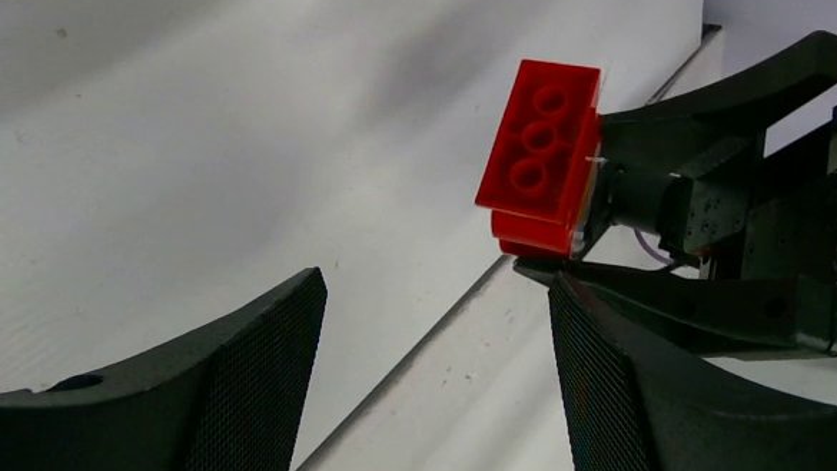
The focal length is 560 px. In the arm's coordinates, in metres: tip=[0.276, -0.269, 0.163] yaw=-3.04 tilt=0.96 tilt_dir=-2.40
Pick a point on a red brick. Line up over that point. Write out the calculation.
Red brick: at (541, 159)
Where the gripper would land: (178, 166)
Error right in the image ≈ 0.072 m
Error up in the image ≈ 0.015 m
Image right, in the arm's axes = (cos(yaw), sin(yaw)) = (cos(-3.04), sin(-3.04)) = (-0.995, -0.101)
Image up, in the arm's axes = (-sin(yaw), cos(yaw)) = (0.101, -0.995)
Move = error right × image right + error up × image up = 0.072 × (-0.995, -0.101) + 0.015 × (0.101, -0.995) = (-0.070, -0.022) m
Goal = tip + move = (0.276, -0.269) + (-0.070, -0.022) = (0.206, -0.291) m
Distance to move = √((-0.070)² + (-0.022)²) = 0.073 m
Already lined up (within 0.02 m)? 0.073 ≥ 0.02, so no
